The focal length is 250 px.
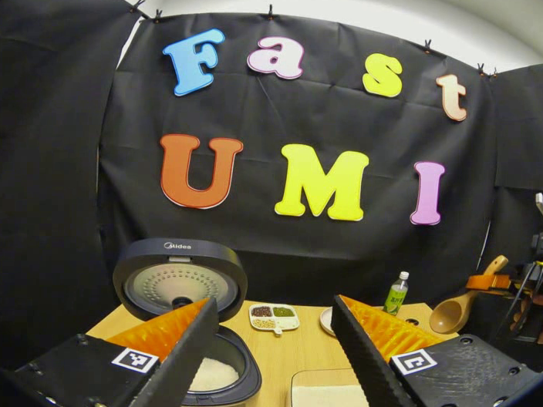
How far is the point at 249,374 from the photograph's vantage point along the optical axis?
31.0 centimetres

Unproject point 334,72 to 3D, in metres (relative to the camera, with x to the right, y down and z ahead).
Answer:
(0.242, -0.587, 0.824)

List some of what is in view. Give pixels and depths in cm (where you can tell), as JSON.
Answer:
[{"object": "wooden spoon", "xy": [454, 313]}, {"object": "rice cooker", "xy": [178, 285], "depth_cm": 36.6}, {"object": "green bottle", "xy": [396, 293], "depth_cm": 65.5}]

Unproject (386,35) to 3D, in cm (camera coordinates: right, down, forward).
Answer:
(52.7, -89.2, 79.9)

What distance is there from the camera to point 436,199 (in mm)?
832

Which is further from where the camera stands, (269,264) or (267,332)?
(269,264)

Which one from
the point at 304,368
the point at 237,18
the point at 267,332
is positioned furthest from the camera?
the point at 237,18

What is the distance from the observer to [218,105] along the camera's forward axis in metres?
0.83

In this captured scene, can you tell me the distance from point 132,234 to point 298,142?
2.561 feet

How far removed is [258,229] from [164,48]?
950 millimetres

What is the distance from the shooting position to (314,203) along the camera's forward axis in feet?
2.94

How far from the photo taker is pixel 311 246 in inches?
35.46

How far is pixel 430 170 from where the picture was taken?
836 mm

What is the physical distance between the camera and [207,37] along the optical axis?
781 millimetres

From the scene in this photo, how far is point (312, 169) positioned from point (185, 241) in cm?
65.1

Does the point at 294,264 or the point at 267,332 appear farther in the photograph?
the point at 294,264

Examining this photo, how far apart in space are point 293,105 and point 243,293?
74.8 centimetres

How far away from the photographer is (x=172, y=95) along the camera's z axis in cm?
81.6
